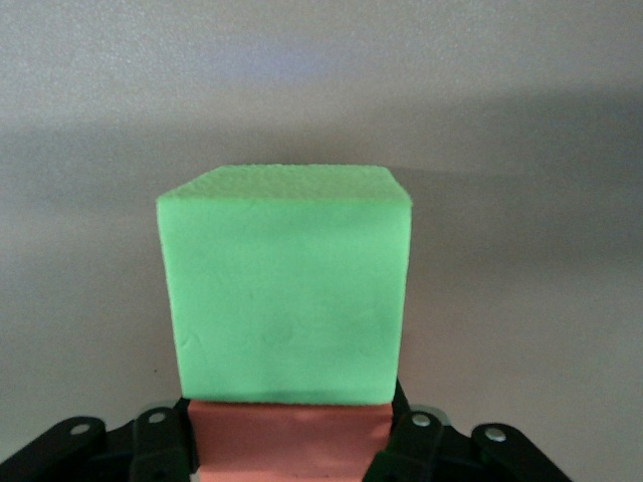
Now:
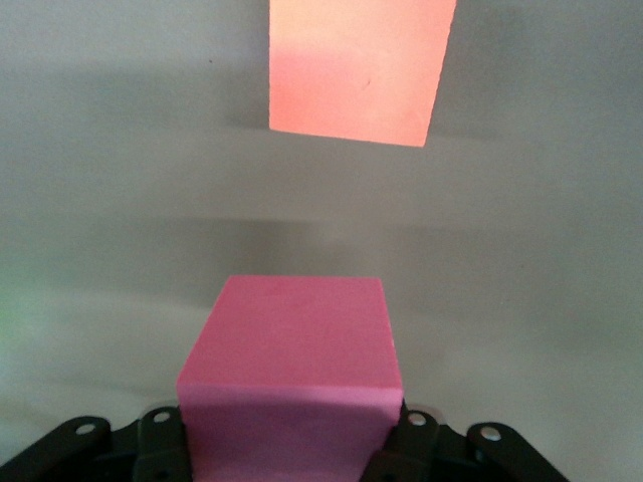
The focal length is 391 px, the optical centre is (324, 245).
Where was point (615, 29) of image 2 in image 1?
[574, 325]
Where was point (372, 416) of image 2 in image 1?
moved
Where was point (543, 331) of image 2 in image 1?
out of view
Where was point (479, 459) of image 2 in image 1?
on the gripper
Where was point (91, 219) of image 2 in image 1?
out of view
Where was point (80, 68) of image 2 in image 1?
[15, 384]
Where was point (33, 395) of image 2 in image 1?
out of view
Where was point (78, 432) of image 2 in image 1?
on the gripper
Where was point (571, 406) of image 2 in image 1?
out of view
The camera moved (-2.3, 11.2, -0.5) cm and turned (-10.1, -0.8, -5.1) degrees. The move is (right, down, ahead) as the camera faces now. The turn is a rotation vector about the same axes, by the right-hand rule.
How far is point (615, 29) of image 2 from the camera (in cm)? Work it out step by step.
Same point in image 1: (574, 325)
Lens distortion: small
With the camera's turn undone = (574, 325) rotated by (10.1, 0.8, 5.1) degrees = (570, 277)
Disparity in y = 277 - 29 = 248 px
Pixels from centre = 277 - 245 = 32 px
Depth = (focal length * move down - pixels from centre * move ahead) / disparity = (391 * 11.2 - 32 * (-0.5)) / 248 = (4379.2 - (-16)) / 248 = 4395.2 / 248 = 17.7 cm
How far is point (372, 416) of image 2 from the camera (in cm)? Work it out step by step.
Same point in image 1: it moved, so can't triangulate
Depth by eye ≈ 10.3 cm
